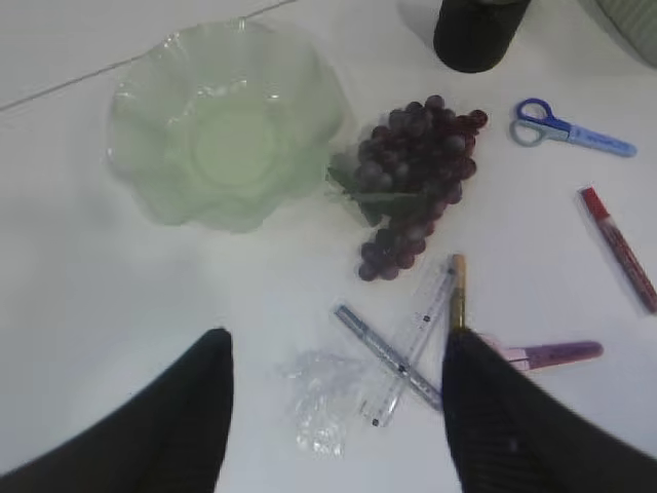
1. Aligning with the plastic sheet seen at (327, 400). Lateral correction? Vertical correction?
Slide 6 mm to the left and 235 mm down.
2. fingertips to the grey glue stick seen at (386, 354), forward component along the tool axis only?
286 mm more.
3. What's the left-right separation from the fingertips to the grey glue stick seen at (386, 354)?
Looks like 47 mm to the right.
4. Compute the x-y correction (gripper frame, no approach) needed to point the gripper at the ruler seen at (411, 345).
The alignment correction needed for the ruler seen at (411, 345) in the gripper's frame is 71 mm to the right and 194 mm down.
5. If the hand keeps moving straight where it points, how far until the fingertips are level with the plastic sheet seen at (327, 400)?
Approximately 270 mm.
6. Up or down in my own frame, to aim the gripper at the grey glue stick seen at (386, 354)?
For pointing at the grey glue stick seen at (386, 354), the required vertical shift in the gripper's frame is down.
